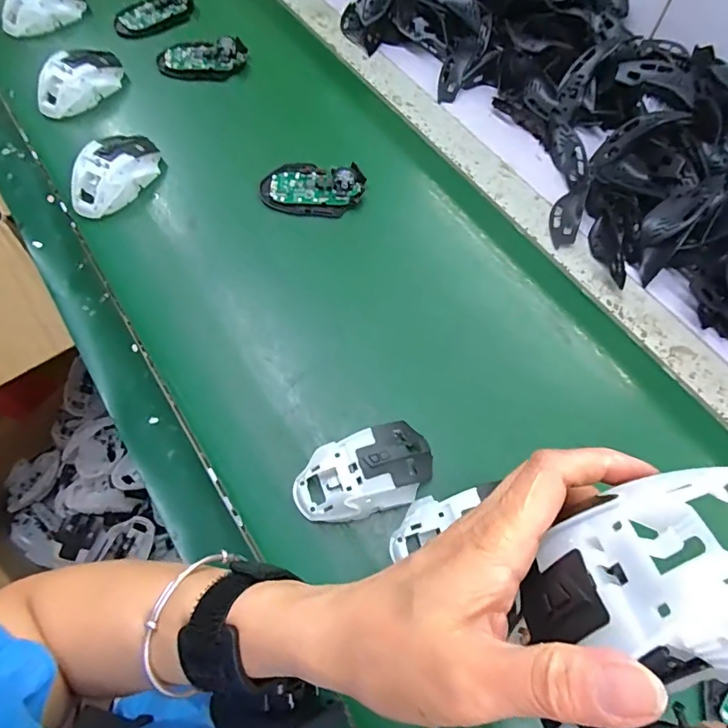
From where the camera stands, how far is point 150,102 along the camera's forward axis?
24.33 inches

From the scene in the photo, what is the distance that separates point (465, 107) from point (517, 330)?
334mm

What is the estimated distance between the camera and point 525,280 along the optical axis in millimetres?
491

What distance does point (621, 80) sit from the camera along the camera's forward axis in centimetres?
55.4

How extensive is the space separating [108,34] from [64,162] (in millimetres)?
235

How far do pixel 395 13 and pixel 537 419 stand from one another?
58.0 cm

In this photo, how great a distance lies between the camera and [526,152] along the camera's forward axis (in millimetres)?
580

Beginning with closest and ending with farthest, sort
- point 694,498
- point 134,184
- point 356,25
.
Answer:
point 694,498 → point 134,184 → point 356,25

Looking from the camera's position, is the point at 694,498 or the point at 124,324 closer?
the point at 694,498

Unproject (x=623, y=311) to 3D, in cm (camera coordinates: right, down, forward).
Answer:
(26.3, -5.3, 48.3)

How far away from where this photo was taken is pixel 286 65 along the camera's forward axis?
63.6 cm

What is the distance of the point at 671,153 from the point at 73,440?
2.973 feet

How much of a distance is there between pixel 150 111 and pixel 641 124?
59.0 cm

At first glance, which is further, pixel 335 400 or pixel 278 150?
pixel 278 150

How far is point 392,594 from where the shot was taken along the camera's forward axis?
181mm

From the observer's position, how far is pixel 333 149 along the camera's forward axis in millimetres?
590

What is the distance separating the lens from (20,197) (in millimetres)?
539

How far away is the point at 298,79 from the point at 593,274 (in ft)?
1.472

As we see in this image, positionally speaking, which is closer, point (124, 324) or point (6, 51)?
point (124, 324)

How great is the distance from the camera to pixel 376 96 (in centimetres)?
61.4

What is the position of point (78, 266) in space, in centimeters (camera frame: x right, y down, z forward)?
(-30.0, -10.2, 50.0)

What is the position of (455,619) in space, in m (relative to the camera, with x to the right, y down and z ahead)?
(0.031, 0.087, 0.163)

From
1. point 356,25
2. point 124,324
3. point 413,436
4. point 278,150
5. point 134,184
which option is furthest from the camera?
point 356,25
